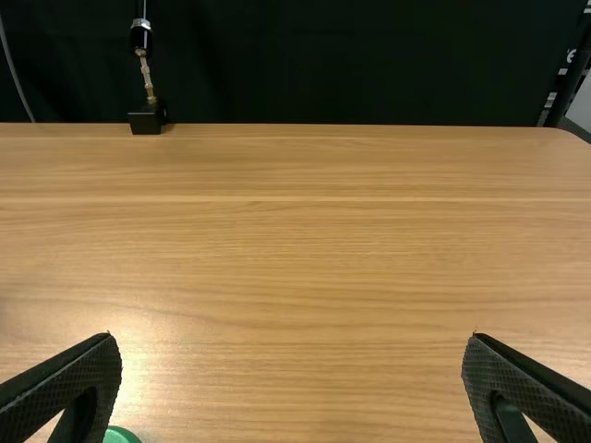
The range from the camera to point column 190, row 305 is 0.290 m.
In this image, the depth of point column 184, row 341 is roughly 0.264 m.
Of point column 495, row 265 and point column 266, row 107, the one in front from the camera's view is point column 495, row 265.
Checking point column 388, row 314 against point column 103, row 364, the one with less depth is point column 103, row 364.
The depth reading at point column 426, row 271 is 0.324 m.
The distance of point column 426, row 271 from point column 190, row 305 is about 0.208 m.
